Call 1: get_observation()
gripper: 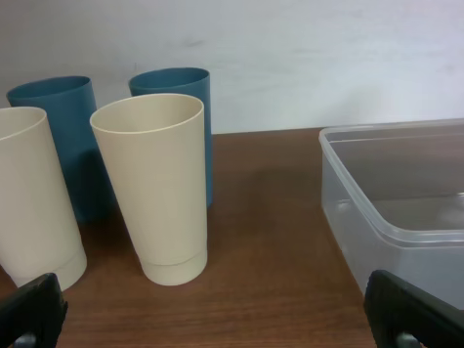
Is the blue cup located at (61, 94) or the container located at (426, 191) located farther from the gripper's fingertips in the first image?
the container
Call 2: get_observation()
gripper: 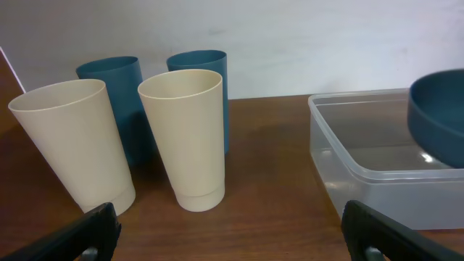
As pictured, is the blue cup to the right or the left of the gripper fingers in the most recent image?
left
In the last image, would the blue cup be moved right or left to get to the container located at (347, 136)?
right
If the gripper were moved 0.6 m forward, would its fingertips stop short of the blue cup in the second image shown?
no
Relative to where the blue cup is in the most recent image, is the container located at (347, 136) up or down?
down
